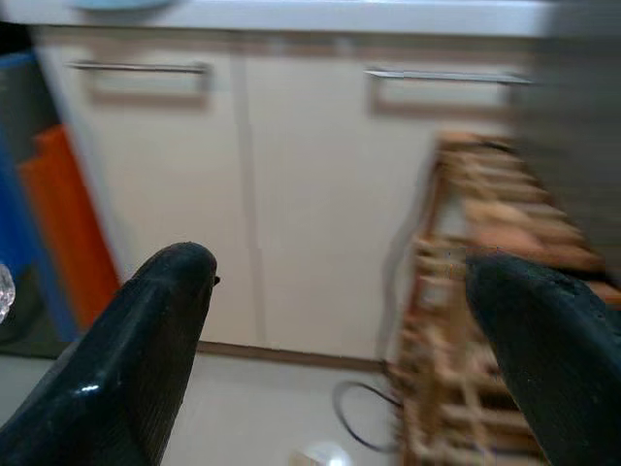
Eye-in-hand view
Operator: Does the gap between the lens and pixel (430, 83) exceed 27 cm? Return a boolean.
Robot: true
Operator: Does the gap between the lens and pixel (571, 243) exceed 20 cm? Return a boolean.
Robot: true
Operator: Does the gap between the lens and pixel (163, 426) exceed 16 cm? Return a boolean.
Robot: false
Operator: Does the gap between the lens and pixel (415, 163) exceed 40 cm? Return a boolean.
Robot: true
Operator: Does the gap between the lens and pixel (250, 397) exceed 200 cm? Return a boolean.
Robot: false
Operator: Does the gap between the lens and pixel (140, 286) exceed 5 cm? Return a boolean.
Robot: true
